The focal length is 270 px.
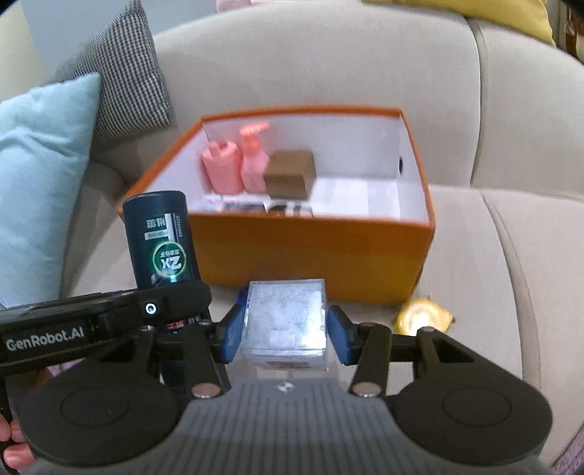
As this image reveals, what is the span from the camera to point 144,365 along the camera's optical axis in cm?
6.2

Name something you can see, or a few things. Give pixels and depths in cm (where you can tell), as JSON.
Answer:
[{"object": "open orange box", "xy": [310, 252], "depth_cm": 21.8}, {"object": "clear plastic box", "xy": [285, 314]}, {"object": "beige sofa seat", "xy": [493, 274], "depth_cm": 27.4}]

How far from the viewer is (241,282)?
283 mm

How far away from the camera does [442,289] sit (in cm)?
27.4

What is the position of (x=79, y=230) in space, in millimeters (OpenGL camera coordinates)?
(-421, 36, -406)

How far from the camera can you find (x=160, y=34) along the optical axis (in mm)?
339

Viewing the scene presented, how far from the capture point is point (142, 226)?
4.88 inches

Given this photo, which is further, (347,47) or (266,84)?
(266,84)

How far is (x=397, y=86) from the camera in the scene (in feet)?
1.081

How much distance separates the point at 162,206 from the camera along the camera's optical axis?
128mm

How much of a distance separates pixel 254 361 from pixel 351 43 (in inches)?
16.35

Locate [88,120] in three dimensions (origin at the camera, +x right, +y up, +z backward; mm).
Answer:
(-328, 204, -302)

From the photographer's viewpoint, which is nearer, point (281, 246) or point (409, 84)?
point (281, 246)

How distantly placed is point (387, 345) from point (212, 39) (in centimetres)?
47.9

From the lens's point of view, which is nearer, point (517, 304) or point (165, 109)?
point (517, 304)

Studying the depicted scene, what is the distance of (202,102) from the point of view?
1.265 feet

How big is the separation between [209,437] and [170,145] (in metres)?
0.498

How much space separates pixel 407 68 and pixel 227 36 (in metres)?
0.285
